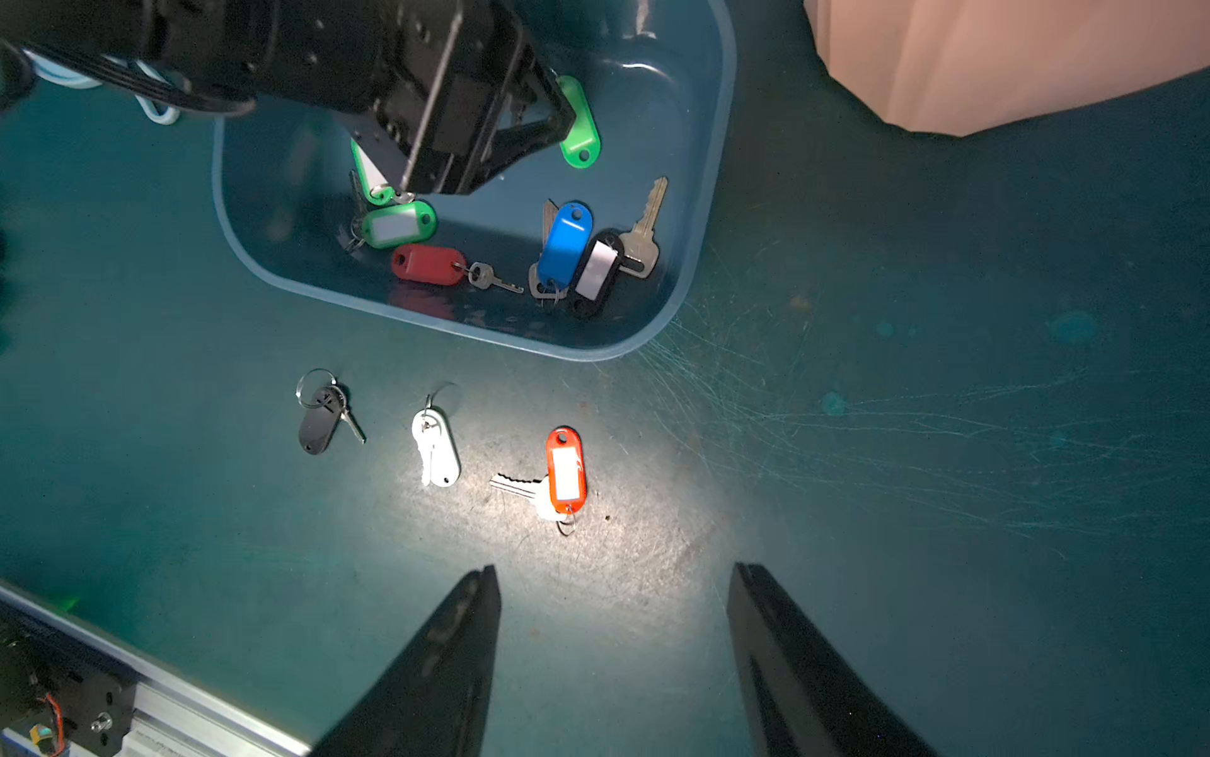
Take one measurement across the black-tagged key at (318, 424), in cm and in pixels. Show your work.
Actual size ≈ 4.8 cm
Edges: (307, 451), (335, 389)
Size in pixels = √((335 - 307)² + (451 - 389)²) = 68 px
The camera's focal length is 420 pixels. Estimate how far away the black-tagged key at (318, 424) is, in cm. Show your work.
Depth = focal length · actual size / size in pixels = 420 · 4.8 / 68 = 29.6 cm
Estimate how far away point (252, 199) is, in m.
0.226
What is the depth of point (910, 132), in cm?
21.8
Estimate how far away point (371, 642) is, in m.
0.297
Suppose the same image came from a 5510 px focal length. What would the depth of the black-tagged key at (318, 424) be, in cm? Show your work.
Depth = focal length · actual size / size in pixels = 5510 · 4.8 / 68 = 388.9 cm
